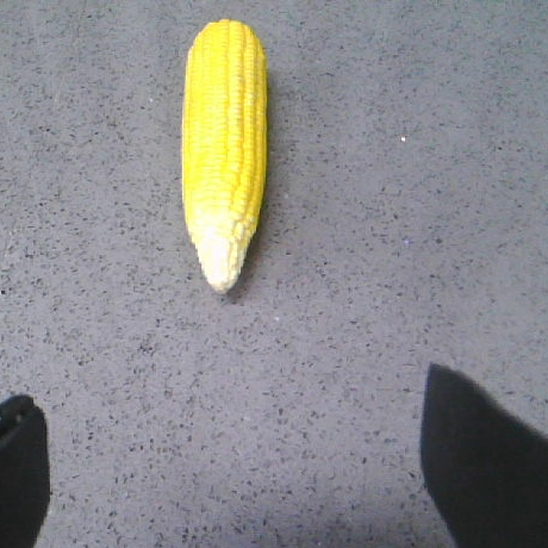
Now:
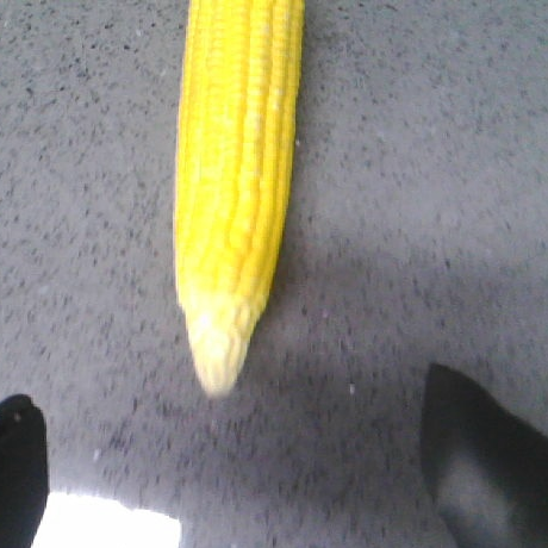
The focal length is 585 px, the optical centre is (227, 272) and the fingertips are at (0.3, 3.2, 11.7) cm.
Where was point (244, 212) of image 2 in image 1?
[233, 160]
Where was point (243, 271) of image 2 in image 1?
[235, 196]
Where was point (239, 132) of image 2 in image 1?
[225, 115]
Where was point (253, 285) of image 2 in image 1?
[244, 205]
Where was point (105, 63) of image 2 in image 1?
[127, 117]
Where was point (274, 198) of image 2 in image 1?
[254, 157]
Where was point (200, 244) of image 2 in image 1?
[202, 183]
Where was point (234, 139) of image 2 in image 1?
[222, 119]
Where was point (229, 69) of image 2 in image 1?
[215, 83]
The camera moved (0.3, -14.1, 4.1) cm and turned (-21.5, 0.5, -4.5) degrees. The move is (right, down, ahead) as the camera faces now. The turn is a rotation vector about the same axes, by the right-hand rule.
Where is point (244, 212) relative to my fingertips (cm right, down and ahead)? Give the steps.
Match in image 1: (233, 160)
Lens distortion: small
Without the rotation = (233, 160) rotated by (21.5, -0.5, 4.5) degrees = (248, -97)
Disparity in y = -97 - 212 = -309 px
Pixels from centre = -97 - 272 = -369 px
Depth = (focal length × move down - pixels from centre × move ahead) / disparity = (585 × (-14.1) - (-369) × 4.1) / (-309) = (-8248.5 - (-1512.9)) / (-309) = -6735.6 / (-309) = 21.8 cm
Right of the camera = (x - centre x) × depth / focal length = (244 - 227) × 21.8 / 585 = 0.6 cm
Down from the camera = (y - centre y) × depth / focal length = (212 - 272) × 21.8 / 585 = -2.2 cm
Offset = (right, down, depth) - fingertips = (0.6, -2.2, 21.8) - (0.3, 3.2, 11.7) = (0.3, -5.4, 10.1) cm
Between the fingers? no
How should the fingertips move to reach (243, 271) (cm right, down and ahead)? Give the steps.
Match in image 1: (235, 196)
Lens distortion: small
Without the rotation = (235, 196) rotated by (21.5, -0.5, 4.5) degrees = (247, -50)
Disparity in y = -50 - 271 = -321 px
Pixels from centre = -50 - 272 = -322 px
Depth = (focal length × move down - pixels from centre × move ahead) / disparity = (585 × (-14.1) - (-322) × 4.1) / (-321) = (-8248.5 - (-1320.2)) / (-321) = -6928.3 / (-321) = 21.6 cm
Right of the camera = (x - centre x) × depth / focal length = (243 - 227) × 21.6 / 585 = 0.6 cm
Down from the camera = (y - centre y) × depth / focal length = (271 - 272) × 21.6 / 585 = 0.0 cm
Offset = (right, down, depth) - fingertips = (0.6, 0.0, 21.6) - (0.3, 3.2, 11.7) = (0.3, -3.2, 9.9) cm
Between the fingers? no
